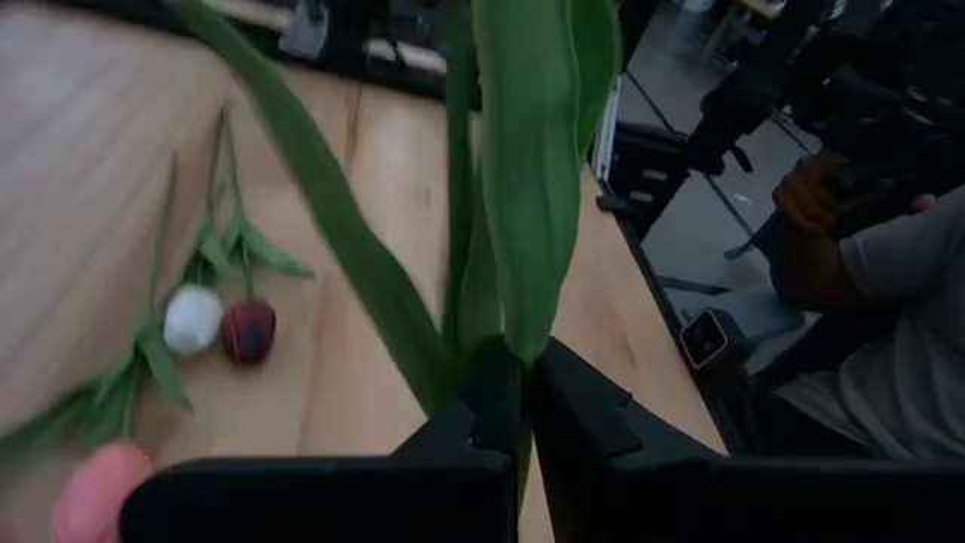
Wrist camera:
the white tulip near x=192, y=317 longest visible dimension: 4.8 centimeters
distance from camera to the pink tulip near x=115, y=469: 23.9 centimeters
